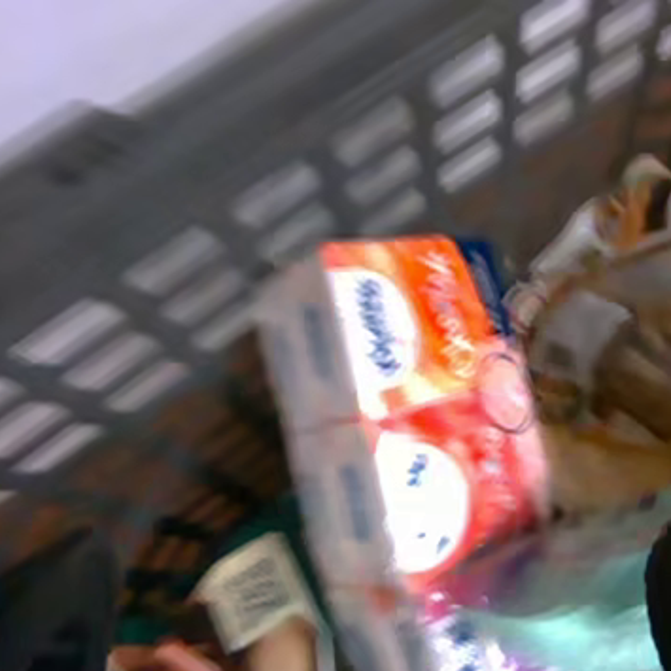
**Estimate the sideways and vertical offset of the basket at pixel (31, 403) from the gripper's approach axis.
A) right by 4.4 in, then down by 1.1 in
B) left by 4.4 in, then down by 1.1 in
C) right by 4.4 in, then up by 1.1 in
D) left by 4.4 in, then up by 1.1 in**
B

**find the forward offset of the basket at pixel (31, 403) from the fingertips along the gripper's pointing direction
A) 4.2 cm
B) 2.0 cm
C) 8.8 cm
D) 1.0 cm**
C

